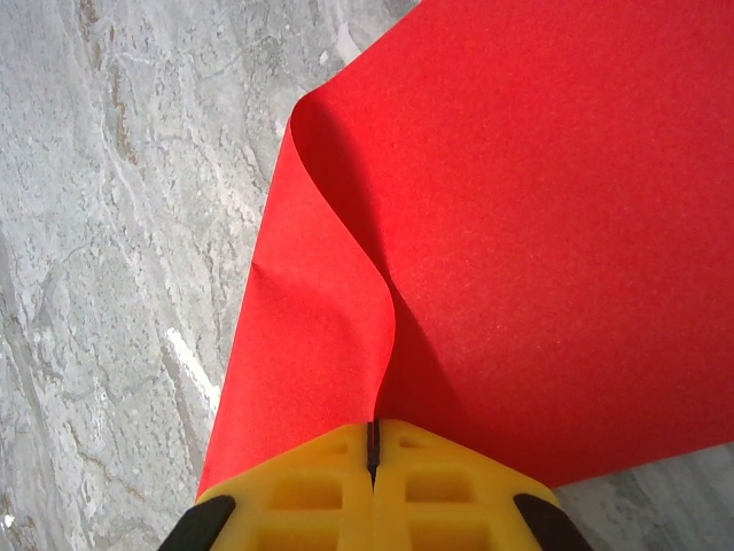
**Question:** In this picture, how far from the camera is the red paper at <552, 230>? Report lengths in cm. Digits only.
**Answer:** 7.7

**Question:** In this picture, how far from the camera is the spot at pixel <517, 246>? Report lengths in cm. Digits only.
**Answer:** 8.0

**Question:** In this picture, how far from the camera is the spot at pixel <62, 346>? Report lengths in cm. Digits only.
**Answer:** 16.1

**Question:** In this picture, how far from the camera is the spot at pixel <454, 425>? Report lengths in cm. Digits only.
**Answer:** 8.5

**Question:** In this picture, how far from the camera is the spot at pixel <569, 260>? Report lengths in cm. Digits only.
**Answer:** 7.5

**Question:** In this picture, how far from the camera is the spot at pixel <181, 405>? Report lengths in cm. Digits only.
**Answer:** 12.9

